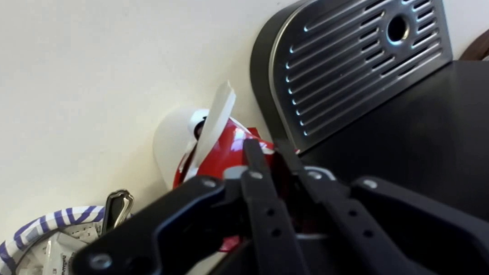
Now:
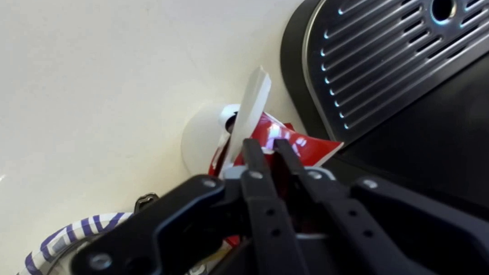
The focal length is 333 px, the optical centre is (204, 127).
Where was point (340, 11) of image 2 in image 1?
[305, 29]
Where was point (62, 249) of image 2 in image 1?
[34, 239]
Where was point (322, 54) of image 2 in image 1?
[287, 67]
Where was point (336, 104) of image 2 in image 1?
[297, 113]
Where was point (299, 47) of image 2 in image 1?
[266, 59]
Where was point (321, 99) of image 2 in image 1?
[284, 108]
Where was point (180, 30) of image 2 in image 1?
[157, 36]
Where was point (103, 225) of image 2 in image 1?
[76, 217]
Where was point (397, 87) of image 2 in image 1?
[353, 99]
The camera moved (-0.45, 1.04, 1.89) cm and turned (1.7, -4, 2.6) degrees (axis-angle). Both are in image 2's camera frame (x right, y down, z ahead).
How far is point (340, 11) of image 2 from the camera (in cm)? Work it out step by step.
Same point in image 1: (305, 29)
Lens distortion: small
With the camera's turn undone = (305, 29) rotated by (-1.7, 4, -2.6) degrees = (326, 32)
Shift in y = 32 - 11 = 21 px
Pixels from centre = 32 - 127 = -95 px
Depth = (focal length * move down - pixels from centre * move ahead) / shift = (333 * 1.04 - (-95) * 1.89) / 21 = (346.32 - (-179.55)) / 21 = 525.87 / 21 = 25.0 cm
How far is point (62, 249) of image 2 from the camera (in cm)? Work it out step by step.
Same point in image 1: (34, 239)
Lens distortion: small
With the camera's turn undone = (34, 239) rotated by (-1.7, 4, -2.6) degrees = (66, 253)
Shift in x = 66 - 62 = 4 px, too small to triangulate
Depth by eye ~ 23.6 cm
